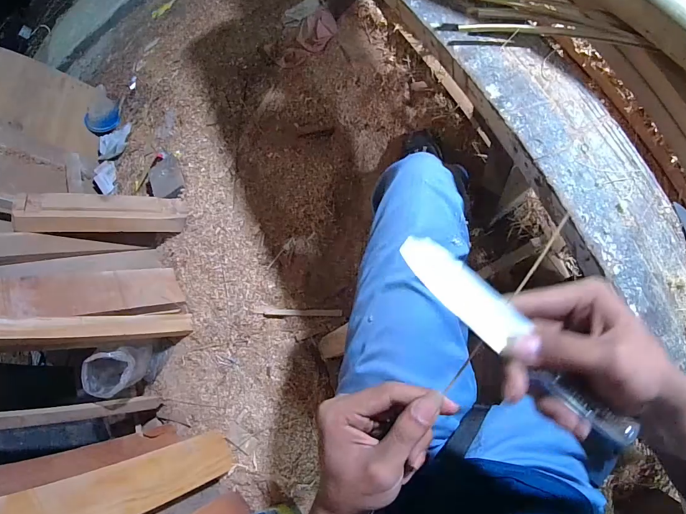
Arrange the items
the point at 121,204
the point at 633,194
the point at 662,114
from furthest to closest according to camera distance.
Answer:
the point at 121,204
the point at 662,114
the point at 633,194

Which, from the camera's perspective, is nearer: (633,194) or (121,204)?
(633,194)

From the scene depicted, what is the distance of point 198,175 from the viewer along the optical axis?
3.786 feet

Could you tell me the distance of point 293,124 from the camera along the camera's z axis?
112.8 cm

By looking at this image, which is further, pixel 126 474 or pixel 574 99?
pixel 126 474

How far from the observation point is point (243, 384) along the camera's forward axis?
0.932 m

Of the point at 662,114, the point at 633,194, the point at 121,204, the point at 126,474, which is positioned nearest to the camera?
the point at 633,194

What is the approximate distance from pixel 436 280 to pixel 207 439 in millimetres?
935

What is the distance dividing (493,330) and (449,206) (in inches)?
10.30

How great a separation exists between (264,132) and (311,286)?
1.765 feet

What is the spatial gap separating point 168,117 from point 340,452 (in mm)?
1463

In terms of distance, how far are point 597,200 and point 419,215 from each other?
20.1cm

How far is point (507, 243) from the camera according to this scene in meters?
0.770

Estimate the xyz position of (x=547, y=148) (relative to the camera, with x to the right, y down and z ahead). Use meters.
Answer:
(0.214, -0.120, 0.356)

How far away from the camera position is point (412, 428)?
0.222 metres

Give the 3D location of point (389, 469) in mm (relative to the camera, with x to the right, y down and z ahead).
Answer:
(25, 136, 217)

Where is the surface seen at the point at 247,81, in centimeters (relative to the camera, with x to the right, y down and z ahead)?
(-35.8, -62.0, 123.8)

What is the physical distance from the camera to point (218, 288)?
1020 mm

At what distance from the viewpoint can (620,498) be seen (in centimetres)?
60.8

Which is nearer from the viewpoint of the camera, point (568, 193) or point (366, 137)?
point (568, 193)

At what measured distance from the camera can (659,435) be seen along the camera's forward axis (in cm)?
18.1

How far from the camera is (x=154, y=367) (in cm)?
101.0

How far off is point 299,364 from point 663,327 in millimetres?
787
